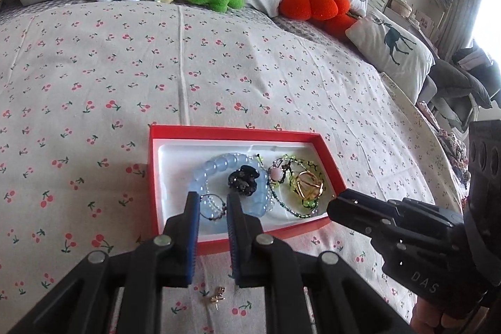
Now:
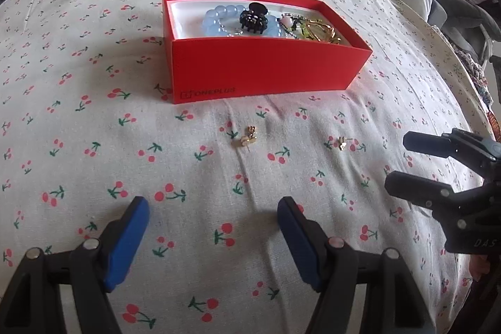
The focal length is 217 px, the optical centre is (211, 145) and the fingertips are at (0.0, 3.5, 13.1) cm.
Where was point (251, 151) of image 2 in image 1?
[218, 308]
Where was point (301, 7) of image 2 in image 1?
[295, 142]
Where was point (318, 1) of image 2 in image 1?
[313, 133]
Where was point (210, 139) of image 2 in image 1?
[184, 296]
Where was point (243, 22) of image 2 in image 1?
[232, 186]
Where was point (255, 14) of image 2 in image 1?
[245, 180]
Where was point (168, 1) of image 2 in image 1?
[155, 140]
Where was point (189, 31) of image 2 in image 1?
[174, 192]
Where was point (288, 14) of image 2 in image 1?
[279, 162]
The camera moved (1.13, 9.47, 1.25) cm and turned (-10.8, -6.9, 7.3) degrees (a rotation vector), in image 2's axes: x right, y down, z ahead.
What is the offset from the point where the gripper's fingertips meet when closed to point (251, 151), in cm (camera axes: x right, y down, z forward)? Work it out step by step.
Match in image 1: (218, 308)
Lens distortion: too large to triangulate
Estimated depth: about 14.1 cm
Right of the camera = (x - centre x) * depth / focal length = (251 - 211) * 14.1 / 217 = 2.6 cm
Down from the camera = (y - centre y) * depth / focal length = (151 - 145) * 14.1 / 217 = 0.4 cm
Offset = (right, down, depth) - fingertips = (2.6, 0.4, 14.1) - (0.0, 3.5, 13.1) = (2.6, -3.1, 1.0) cm
Would closing now pinch that exact spot? no
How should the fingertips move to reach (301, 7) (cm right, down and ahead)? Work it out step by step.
Match in image 1: (295, 142)
Lens distortion: too large to triangulate
Estimated depth: about 18.4 cm
Right of the camera: about 9.7 cm
Down from the camera: about -14.9 cm
Offset = (right, down, depth) - fingertips = (9.7, -14.9, 18.4) - (0.0, 3.5, 13.1) = (9.7, -18.4, 5.3) cm
Would closing now pinch that exact spot? no
